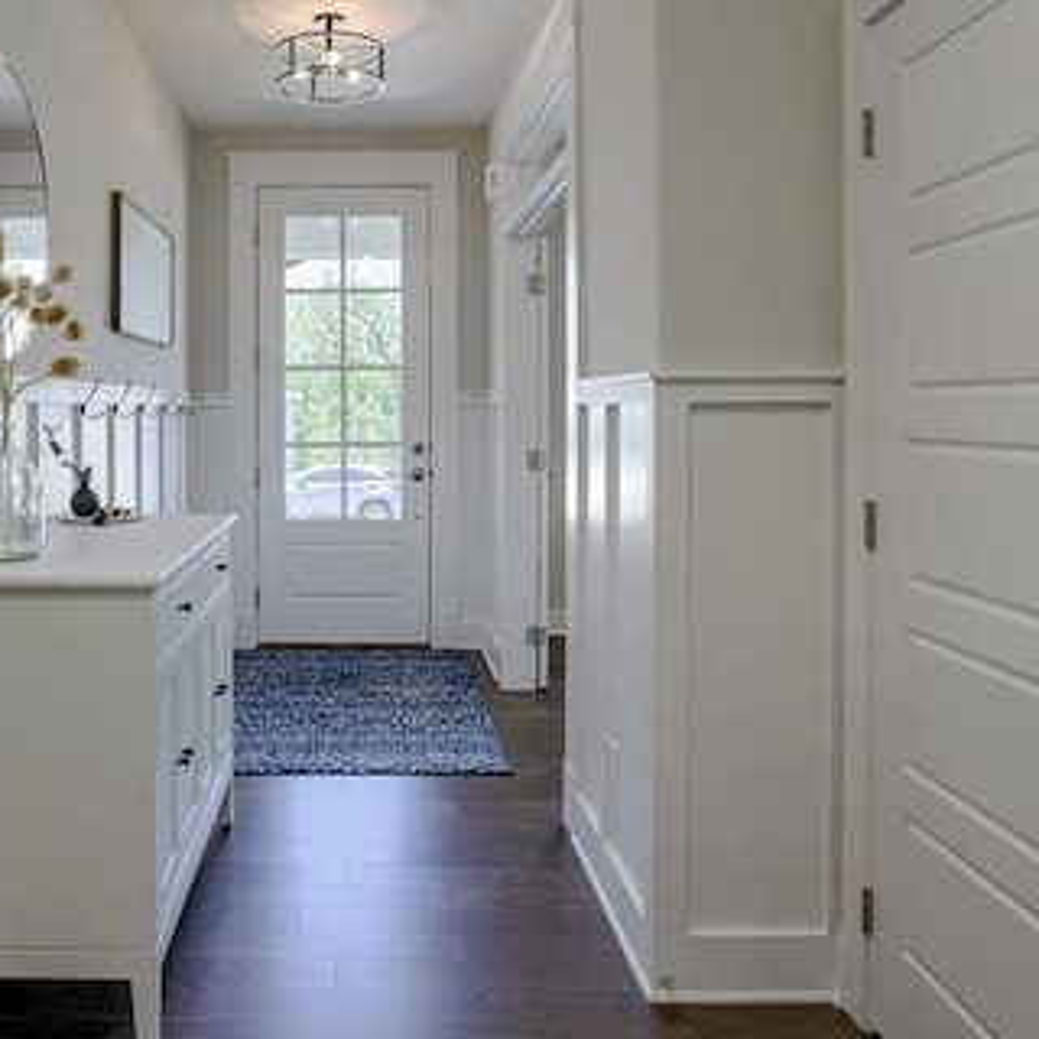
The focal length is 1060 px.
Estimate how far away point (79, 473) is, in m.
2.949
